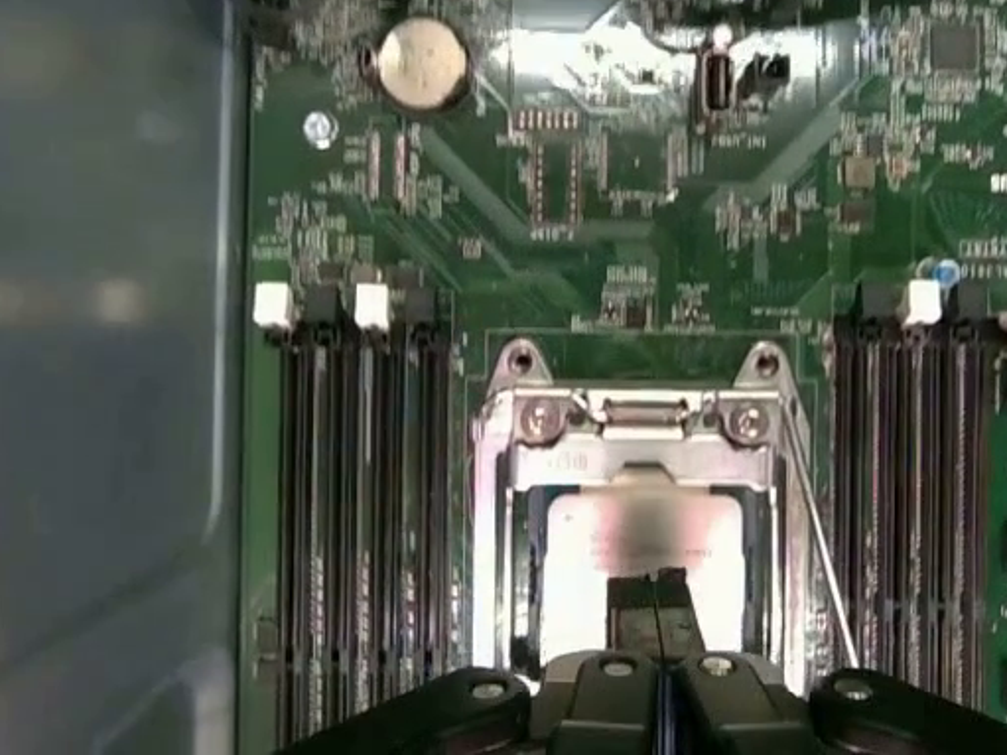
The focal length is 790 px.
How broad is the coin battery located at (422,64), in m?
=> Close to 0.020 meters.
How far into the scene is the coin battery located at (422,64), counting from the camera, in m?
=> Estimated at 0.172 meters.
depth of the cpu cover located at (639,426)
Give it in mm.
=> 171 millimeters, roughly.
